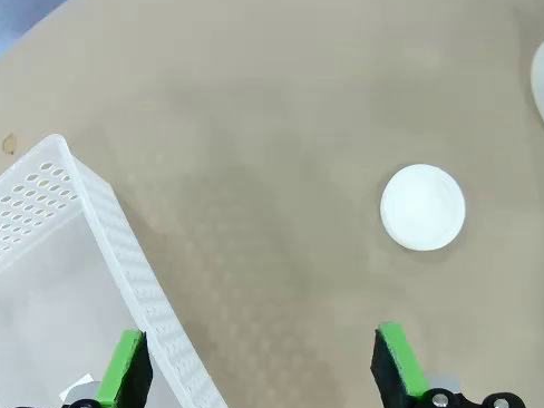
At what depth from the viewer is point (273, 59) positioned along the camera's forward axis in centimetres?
27.3

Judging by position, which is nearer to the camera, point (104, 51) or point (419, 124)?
point (419, 124)

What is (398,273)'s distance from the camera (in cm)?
24.3

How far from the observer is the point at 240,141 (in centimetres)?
26.4

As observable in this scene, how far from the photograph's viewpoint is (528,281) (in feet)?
0.77

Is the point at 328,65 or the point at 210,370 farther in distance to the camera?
the point at 328,65

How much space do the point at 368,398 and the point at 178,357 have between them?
12.3 cm

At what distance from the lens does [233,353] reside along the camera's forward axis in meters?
0.24

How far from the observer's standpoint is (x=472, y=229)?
0.24 metres

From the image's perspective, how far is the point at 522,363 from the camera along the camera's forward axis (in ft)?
0.74

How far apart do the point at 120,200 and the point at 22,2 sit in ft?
5.36

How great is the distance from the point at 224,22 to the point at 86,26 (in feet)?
0.40

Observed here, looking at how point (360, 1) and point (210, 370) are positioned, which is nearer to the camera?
point (210, 370)

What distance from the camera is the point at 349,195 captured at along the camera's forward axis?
25.3cm

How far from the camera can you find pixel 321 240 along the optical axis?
0.25 metres

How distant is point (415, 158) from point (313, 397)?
167mm

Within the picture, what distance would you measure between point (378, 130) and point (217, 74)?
11.8 centimetres

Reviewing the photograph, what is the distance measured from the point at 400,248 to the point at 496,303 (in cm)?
7.9

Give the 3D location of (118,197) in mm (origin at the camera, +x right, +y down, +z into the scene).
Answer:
(-106, -5, 265)

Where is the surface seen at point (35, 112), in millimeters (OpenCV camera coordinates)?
(-191, -77, 282)

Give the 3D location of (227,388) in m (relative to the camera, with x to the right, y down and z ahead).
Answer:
(-0.028, 0.117, 0.238)
